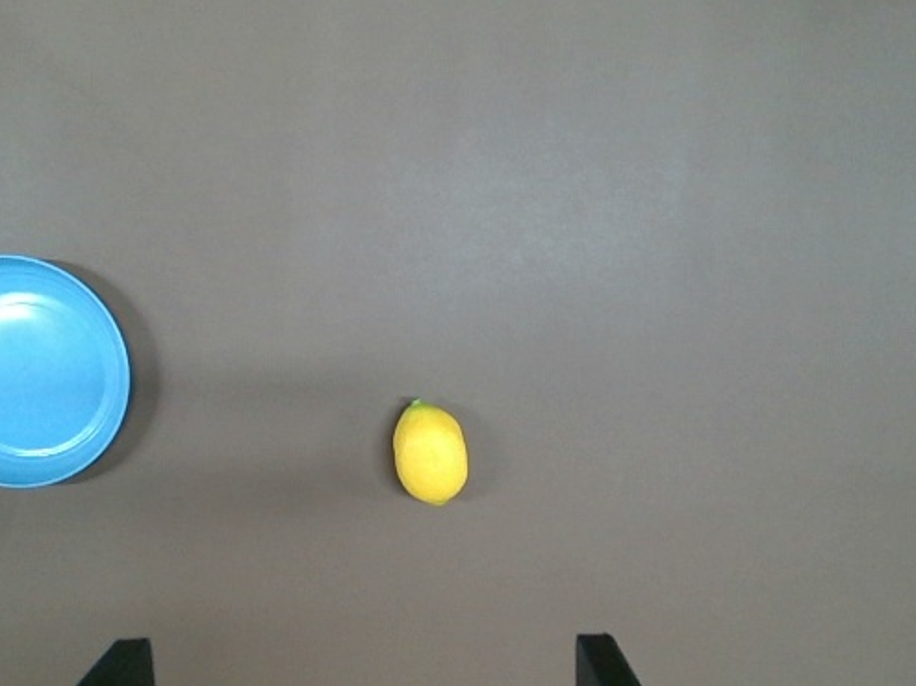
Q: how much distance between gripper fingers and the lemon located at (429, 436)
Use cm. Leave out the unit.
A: 41.0
